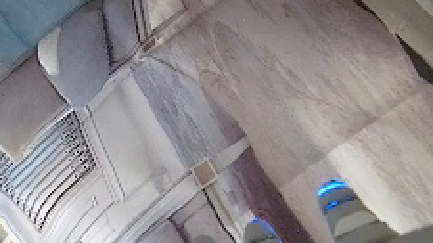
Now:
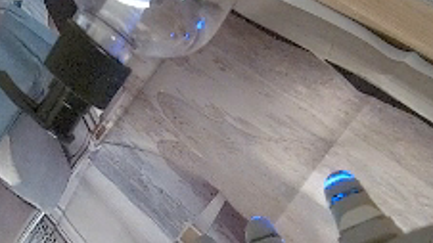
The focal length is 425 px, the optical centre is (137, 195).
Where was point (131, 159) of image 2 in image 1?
[170, 80]
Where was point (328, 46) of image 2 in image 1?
[403, 23]
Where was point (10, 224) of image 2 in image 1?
[38, 112]
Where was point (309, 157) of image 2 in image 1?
[345, 127]
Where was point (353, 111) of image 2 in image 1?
[405, 94]
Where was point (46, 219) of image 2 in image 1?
[73, 115]
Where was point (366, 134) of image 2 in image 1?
[411, 120]
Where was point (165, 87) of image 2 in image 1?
[226, 18]
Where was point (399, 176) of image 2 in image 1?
[430, 171]
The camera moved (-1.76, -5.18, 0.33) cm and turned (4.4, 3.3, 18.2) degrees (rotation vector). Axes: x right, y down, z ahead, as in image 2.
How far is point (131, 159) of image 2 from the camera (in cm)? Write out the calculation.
Match in image 1: (170, 80)
Lens distortion: small, but non-square pixels can throw off triangulation
Estimated depth ≈ 54.2 cm
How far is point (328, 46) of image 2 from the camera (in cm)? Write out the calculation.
Match in image 1: (403, 23)
Lens distortion: small, but non-square pixels can throw off triangulation
Estimated depth ≈ 43.9 cm
